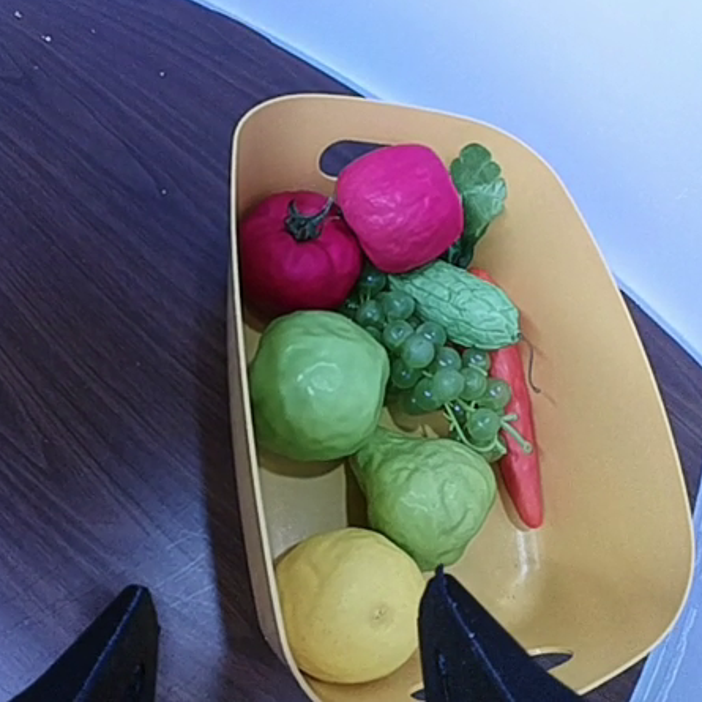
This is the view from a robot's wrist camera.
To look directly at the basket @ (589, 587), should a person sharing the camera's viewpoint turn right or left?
right
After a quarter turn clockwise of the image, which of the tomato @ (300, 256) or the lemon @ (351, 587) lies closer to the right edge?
the tomato
